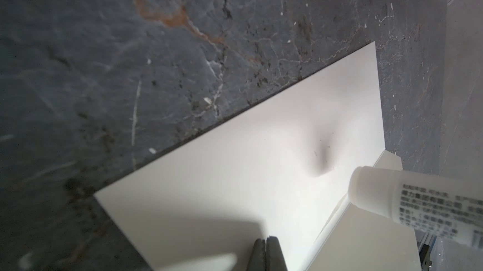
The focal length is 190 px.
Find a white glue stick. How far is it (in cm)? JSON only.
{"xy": [482, 215], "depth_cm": 6.8}
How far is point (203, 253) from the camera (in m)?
0.08
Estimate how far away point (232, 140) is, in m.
0.08
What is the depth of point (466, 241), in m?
0.07
